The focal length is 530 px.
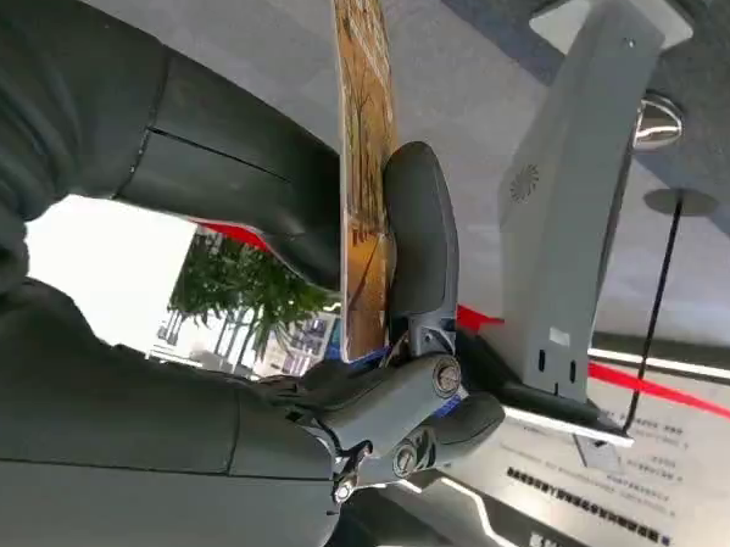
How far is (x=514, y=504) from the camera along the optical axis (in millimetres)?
5670

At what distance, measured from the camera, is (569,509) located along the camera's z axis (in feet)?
17.056

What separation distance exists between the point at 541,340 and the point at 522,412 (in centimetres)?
16.8

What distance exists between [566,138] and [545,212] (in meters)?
0.188

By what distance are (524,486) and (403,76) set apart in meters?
5.075

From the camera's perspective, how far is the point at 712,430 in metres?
4.471

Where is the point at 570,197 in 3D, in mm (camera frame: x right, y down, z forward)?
(476, -175, 1192)

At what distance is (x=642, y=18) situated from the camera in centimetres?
126.6

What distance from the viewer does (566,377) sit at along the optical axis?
1.133m

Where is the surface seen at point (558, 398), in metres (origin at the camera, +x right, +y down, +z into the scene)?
(0.415, 0.269, 1.105)

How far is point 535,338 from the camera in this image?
110.7cm

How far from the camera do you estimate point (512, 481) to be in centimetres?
577.7

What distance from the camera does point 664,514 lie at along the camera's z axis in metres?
4.548

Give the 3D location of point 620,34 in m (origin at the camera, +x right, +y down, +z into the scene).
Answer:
(0.620, -0.579, 1.238)

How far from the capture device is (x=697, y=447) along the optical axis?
4.516 meters
